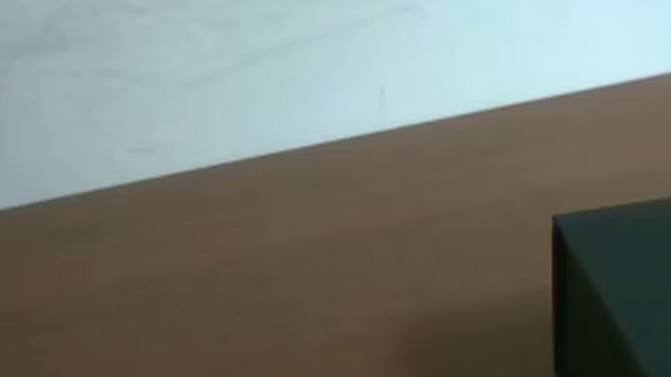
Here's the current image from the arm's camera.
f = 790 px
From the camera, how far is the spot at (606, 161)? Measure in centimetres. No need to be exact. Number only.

54

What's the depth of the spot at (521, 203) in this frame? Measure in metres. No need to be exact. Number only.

0.51

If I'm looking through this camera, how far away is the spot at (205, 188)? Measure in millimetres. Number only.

598

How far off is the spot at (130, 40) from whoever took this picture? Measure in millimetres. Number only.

584

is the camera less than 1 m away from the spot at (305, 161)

Yes

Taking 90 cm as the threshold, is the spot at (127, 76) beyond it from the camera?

No

